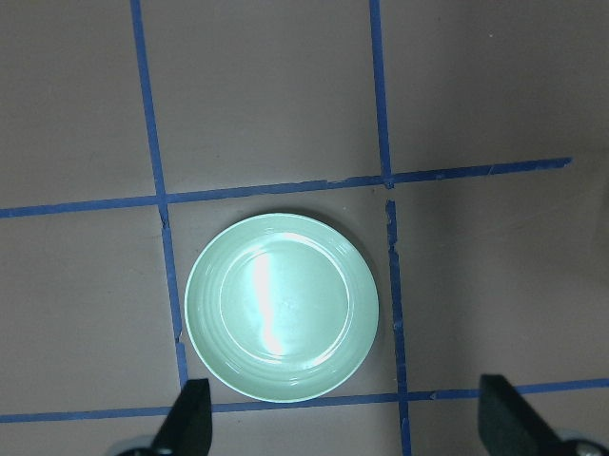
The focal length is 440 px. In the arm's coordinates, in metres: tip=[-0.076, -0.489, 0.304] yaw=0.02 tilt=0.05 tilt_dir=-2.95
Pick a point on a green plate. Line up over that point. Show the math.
Green plate: pixel (282, 306)
Going straight down, the gripper lands at: (334, 250)
Error right in the picture: about -0.057 m
Error up in the picture: about -0.063 m
Picture right, in the arm's axes = (cos(yaw), sin(yaw)) = (cos(0.02), sin(0.02)) = (1.000, 0.020)
Picture up, in the arm's axes = (-sin(yaw), cos(yaw)) = (-0.020, 1.000)
Move = error right * picture right + error up * picture up = -0.057 * (1.000, 0.020) + (-0.063) * (-0.020, 1.000) = (-0.056, -0.064) m
New position = tip + move = (-0.076, -0.489) + (-0.056, -0.064) = (-0.132, -0.553) m
Distance to move = sqrt((-0.056)^2 + (-0.064)^2) = 0.085 m
Already lined up (within 0.02 m)? 0.085 >= 0.02, so no
